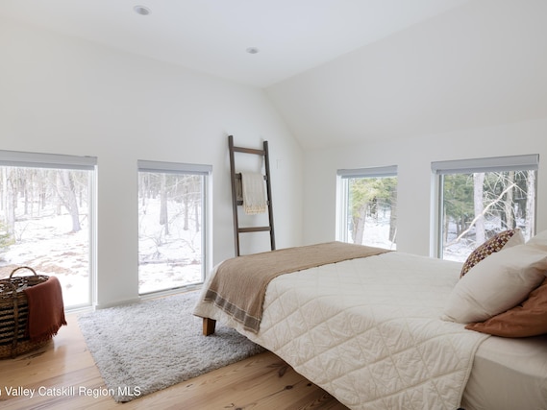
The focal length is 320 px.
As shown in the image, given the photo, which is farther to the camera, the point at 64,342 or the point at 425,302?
the point at 64,342

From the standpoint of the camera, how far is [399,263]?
226 centimetres

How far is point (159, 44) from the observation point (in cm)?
281

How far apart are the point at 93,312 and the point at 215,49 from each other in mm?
2582

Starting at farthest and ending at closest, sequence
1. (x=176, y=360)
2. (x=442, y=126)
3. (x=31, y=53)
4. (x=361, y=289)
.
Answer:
(x=442, y=126), (x=31, y=53), (x=176, y=360), (x=361, y=289)

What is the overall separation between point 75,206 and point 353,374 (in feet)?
8.84

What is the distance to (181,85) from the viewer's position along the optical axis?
131 inches

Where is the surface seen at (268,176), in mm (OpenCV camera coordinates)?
(-61, -354, 3961)

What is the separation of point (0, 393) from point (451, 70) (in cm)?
366

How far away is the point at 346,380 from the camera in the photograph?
1.35 meters

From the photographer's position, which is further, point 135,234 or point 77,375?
point 135,234

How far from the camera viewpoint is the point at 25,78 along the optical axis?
8.22ft

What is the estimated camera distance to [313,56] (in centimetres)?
302

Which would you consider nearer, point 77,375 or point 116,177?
point 77,375

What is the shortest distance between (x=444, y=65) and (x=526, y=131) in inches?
33.2

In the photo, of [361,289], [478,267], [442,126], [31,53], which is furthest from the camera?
[442,126]

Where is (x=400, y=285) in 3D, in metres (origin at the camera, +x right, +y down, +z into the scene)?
(0.67, 0.43, 1.72)

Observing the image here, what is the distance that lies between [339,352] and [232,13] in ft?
7.52

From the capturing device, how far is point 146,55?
3.06 m

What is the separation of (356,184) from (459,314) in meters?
2.99

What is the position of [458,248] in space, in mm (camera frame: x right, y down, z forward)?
(1803, 424, 3177)

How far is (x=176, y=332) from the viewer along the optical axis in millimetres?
2384

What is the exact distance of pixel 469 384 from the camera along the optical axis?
1.04 metres
